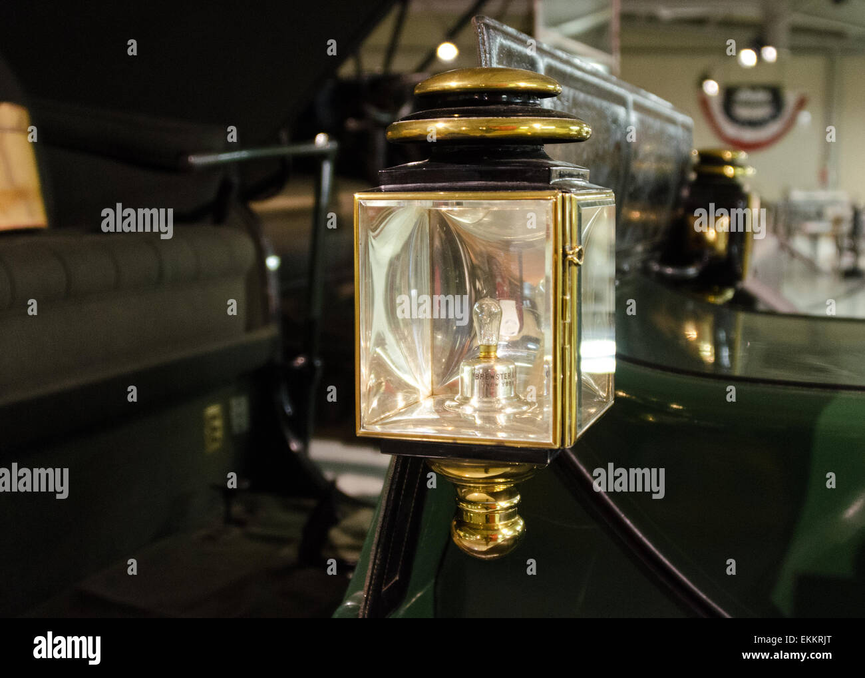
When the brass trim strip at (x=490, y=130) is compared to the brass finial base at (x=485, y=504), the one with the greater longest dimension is the brass trim strip.
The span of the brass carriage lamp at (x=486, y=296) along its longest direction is 32.7 centimeters.
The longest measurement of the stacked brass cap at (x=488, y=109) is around 12.7 centimeters.
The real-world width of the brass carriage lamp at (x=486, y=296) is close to 17.1 centimeters.
